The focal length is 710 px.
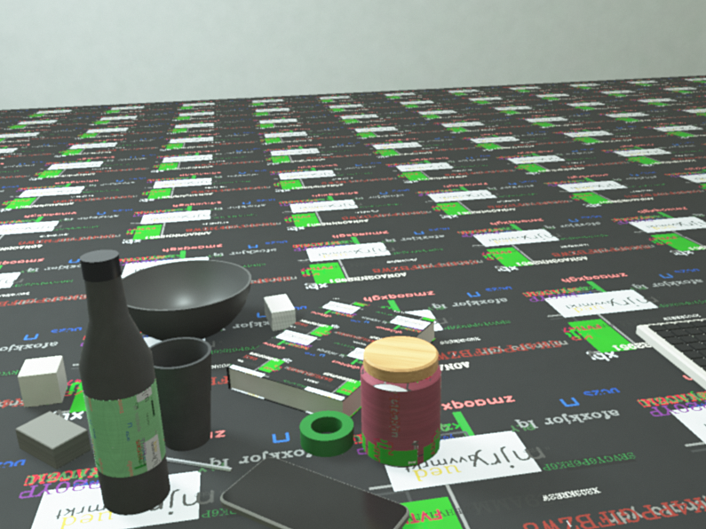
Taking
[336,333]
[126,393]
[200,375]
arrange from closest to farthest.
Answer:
[126,393] < [200,375] < [336,333]

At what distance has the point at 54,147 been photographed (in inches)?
91.70

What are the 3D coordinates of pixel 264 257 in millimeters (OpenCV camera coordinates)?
(-156, -12, 1255)

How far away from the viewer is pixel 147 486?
62.4 cm

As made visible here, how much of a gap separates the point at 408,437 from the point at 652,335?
1.338 ft

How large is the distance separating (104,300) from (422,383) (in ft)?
0.94

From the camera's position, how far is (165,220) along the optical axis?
1493 mm

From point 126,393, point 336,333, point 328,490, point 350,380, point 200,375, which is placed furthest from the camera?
point 336,333

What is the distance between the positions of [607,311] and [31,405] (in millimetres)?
753

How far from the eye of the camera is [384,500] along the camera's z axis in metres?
0.62

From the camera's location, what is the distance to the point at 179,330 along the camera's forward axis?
895 millimetres

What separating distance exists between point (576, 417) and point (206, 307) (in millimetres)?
452

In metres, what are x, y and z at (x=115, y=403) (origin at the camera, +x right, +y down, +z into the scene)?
(-0.195, 0.114, 0.587)

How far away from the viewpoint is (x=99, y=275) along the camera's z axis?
0.56 meters

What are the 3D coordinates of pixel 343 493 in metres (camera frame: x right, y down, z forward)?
(-0.009, 0.203, 0.633)

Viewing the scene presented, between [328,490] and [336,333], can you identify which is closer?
[328,490]

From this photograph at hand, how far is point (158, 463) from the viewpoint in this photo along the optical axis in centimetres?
62.9

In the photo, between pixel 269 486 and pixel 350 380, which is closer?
pixel 269 486

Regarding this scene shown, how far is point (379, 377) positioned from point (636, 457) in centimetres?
26.2

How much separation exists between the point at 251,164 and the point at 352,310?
3.699 ft

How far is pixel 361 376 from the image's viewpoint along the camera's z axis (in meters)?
0.67

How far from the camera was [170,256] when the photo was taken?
127.8 centimetres
